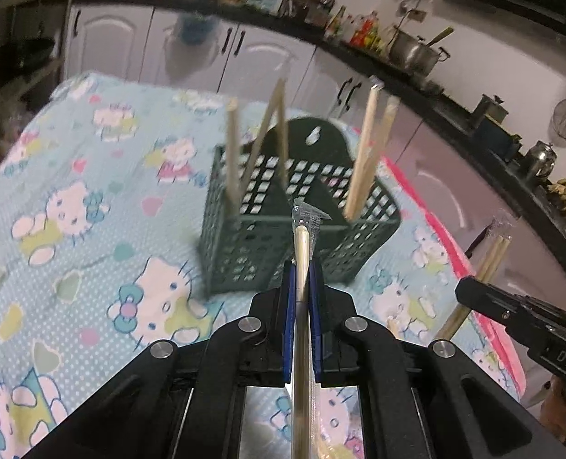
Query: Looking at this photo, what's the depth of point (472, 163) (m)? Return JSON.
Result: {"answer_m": 0.536}
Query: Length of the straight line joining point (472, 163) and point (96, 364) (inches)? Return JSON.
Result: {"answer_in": 29.2}
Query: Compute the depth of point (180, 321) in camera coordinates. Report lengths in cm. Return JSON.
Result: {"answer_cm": 22.8}
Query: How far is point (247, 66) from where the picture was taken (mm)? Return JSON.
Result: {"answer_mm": 1183}
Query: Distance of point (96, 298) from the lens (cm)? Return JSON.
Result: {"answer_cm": 20.7}
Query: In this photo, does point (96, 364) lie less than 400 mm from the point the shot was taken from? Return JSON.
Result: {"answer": true}
